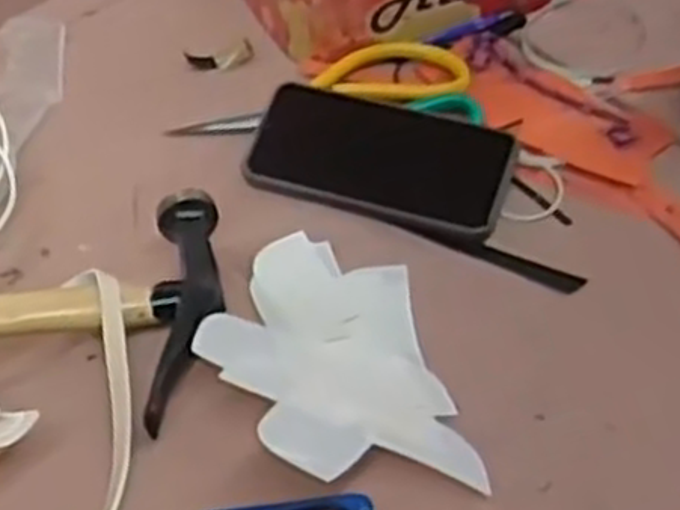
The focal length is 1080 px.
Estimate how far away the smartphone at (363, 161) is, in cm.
65.7
